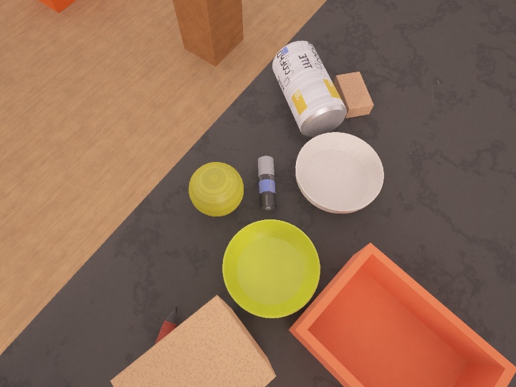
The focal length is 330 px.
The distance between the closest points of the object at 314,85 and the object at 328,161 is 1.3 cm.
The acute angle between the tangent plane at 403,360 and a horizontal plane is 0°.
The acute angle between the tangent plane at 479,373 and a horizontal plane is 90°.
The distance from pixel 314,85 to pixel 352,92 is 8.2 cm.
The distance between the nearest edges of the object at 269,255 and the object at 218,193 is 2.5 cm.
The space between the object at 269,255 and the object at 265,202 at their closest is 2.1 cm.
